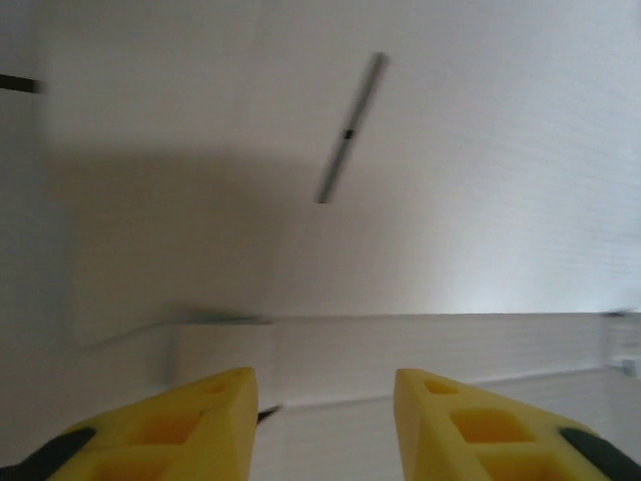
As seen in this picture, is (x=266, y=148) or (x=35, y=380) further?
(x=266, y=148)

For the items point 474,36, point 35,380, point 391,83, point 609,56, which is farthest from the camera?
point 609,56

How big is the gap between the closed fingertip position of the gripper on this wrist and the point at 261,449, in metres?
0.04

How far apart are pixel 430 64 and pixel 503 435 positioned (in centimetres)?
17.1

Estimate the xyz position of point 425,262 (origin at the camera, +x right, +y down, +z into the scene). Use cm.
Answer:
(4.4, 0.8, 16.5)

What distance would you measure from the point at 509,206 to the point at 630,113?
173mm

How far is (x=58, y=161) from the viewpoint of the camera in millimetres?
109

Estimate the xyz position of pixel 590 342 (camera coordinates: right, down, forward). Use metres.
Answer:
(0.146, 0.053, 0.211)

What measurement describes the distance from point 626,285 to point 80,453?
28.7 centimetres

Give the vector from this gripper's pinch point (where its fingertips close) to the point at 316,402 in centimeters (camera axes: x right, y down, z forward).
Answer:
(-0.2, 1.9, 3.8)

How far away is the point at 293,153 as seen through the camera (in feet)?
0.47

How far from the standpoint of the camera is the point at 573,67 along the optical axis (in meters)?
0.26

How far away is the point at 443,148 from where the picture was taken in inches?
7.20

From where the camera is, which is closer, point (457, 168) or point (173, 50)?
point (173, 50)

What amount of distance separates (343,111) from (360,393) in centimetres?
10.8

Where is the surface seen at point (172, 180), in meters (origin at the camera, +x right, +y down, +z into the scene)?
(-0.045, -0.019, 0.123)

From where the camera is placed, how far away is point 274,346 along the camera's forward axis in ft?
0.42

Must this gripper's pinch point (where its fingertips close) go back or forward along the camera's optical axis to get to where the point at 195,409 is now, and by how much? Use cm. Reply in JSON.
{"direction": "back", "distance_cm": 2.3}

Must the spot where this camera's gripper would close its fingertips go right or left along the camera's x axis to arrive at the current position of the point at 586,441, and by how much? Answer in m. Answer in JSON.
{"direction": "right", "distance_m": 0.039}

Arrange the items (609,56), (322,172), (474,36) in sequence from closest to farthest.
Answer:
(322,172) < (474,36) < (609,56)

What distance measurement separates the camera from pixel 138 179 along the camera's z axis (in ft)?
0.39

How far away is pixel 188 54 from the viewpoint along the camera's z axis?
0.435ft

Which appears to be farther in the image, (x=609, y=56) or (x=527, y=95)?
(x=609, y=56)

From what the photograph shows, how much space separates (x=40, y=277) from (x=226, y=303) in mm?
50

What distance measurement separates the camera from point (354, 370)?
0.14 meters

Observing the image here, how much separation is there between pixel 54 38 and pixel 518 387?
0.22 meters

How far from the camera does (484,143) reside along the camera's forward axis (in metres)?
0.20
